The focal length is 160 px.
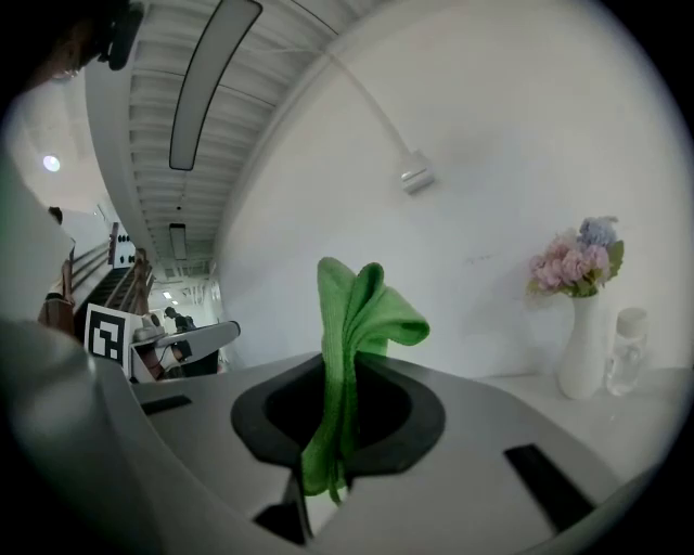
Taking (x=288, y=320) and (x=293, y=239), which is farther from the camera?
(x=288, y=320)

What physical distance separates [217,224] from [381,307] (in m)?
3.016

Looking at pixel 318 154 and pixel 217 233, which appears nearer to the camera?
pixel 318 154

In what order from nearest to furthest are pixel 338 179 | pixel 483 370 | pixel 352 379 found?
pixel 352 379
pixel 483 370
pixel 338 179

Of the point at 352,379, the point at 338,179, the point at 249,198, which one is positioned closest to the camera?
the point at 352,379

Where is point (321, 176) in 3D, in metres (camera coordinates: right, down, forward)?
(-0.095, -0.410, 0.633)

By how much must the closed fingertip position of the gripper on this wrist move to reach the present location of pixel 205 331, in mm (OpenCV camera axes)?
(-162, 18, 52)

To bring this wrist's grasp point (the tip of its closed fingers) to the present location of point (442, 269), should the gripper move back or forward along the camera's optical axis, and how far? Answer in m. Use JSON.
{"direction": "forward", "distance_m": 0.279}

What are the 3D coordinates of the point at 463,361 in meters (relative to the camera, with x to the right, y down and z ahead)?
(0.322, 0.239, 0.352)

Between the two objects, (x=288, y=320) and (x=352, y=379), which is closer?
(x=352, y=379)

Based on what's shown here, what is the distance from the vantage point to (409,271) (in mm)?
446

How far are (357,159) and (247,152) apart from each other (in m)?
1.462

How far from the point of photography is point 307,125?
669 millimetres

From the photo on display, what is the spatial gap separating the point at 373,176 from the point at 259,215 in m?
0.902

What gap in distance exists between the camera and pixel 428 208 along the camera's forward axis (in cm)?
39.2

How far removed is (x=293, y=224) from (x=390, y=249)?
52.8 centimetres

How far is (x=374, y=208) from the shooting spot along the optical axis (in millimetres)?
496

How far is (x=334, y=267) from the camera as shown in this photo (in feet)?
0.378

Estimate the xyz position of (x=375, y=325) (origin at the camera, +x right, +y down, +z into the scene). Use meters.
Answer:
(0.021, 0.034, 0.102)

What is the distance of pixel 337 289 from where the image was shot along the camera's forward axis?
10.9cm

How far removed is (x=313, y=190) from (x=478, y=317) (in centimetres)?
74.5

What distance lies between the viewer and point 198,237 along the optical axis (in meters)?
2.285

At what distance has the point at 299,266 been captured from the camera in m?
0.775

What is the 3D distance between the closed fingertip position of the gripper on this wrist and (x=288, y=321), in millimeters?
875

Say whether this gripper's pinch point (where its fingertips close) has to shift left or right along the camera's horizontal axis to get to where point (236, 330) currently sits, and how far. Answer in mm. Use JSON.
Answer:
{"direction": "left", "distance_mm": 142}

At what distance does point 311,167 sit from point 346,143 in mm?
206

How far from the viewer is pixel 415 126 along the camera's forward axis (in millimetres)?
369
